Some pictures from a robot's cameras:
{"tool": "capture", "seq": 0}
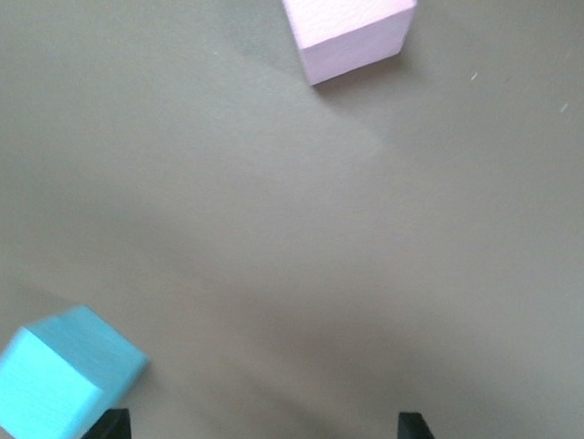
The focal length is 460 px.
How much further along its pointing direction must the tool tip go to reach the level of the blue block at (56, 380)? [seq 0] 0.097 m
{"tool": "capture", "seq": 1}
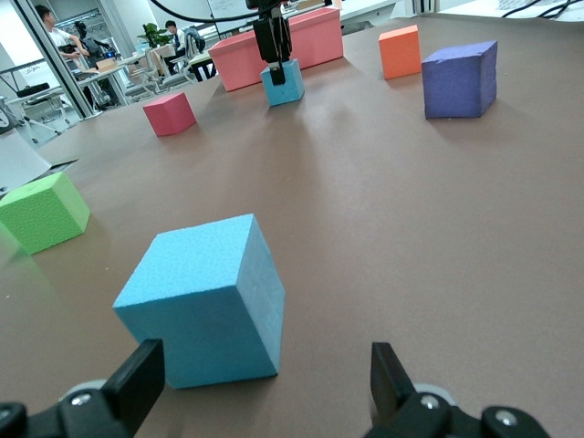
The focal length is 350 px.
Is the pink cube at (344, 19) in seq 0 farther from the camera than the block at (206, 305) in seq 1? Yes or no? Yes
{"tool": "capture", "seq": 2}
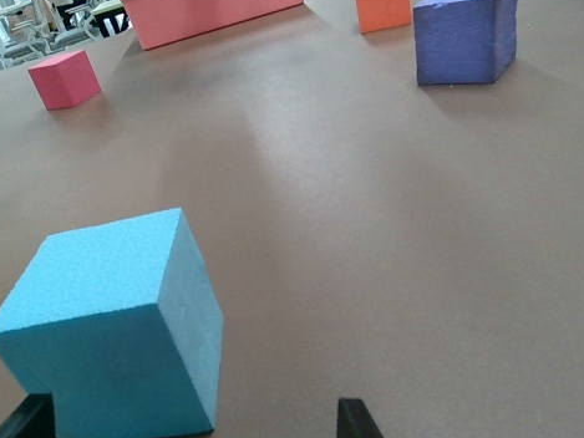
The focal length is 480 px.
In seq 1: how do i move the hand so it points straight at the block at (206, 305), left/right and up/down 0.027 m left, 0.023 m up
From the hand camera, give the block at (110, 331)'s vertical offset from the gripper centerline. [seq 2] 0.030 m up
